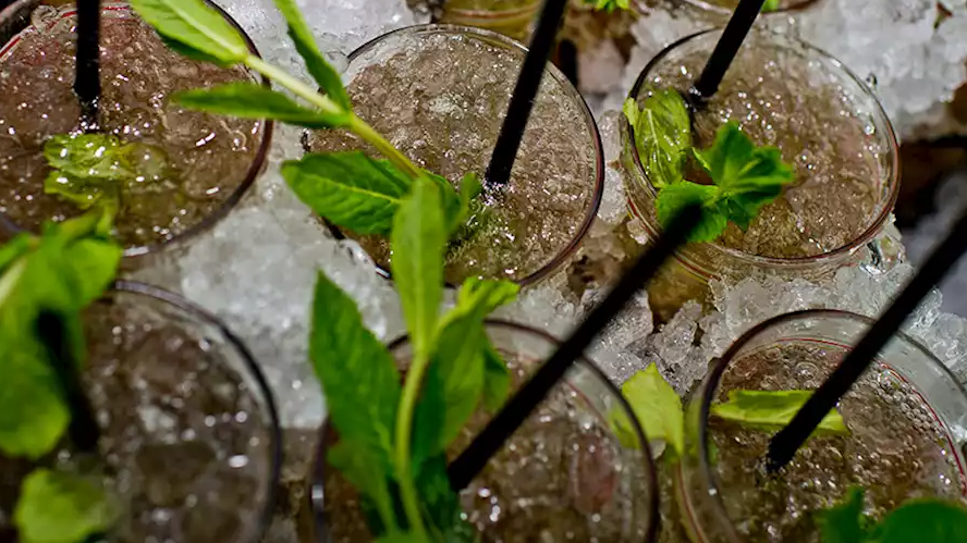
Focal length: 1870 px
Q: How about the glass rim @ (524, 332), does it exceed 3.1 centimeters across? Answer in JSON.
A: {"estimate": true}
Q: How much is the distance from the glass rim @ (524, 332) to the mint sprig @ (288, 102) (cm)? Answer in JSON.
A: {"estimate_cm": 7.7}
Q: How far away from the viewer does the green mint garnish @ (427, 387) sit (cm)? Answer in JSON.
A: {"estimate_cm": 41.1}
